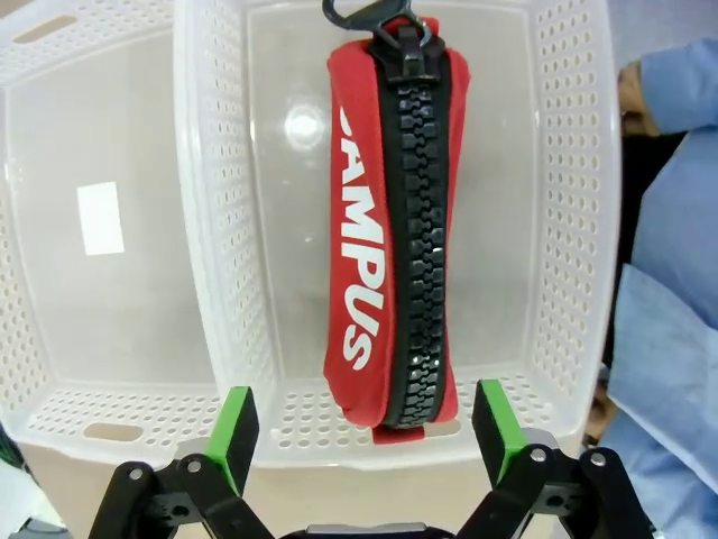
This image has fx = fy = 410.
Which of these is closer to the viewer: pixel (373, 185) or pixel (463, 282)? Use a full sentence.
Between pixel (373, 185) and pixel (463, 282), the lens is nearest to pixel (373, 185).
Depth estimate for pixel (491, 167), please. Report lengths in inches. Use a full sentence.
Pixel (491, 167) sits 9.7 inches from the camera.
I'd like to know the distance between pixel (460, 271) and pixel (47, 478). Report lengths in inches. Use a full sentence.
distance from pixel (460, 271) to pixel (47, 478) is roughly 19.2 inches
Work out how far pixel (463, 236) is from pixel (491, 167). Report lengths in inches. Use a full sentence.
The Euclidean distance from pixel (463, 236) to pixel (491, 167) measures 1.9 inches.
